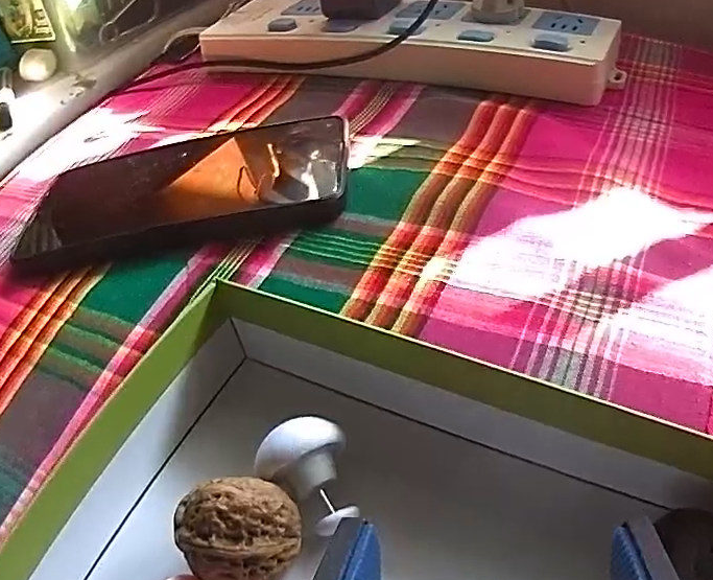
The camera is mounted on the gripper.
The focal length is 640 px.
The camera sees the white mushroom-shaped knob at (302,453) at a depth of 15.5 centimetres.
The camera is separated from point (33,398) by 22.1 centimetres.
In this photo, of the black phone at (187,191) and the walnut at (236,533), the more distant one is the black phone.
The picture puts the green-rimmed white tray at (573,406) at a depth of 14.2 centimetres.
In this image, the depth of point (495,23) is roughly 33.7 centimetres.
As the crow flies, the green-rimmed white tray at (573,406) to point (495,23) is 26.5 centimetres.
